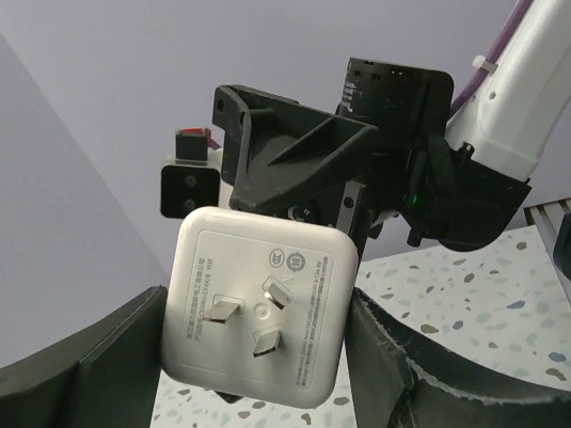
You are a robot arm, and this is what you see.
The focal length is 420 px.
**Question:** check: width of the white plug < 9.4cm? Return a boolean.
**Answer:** true

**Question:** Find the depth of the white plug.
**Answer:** approx. 12.8cm

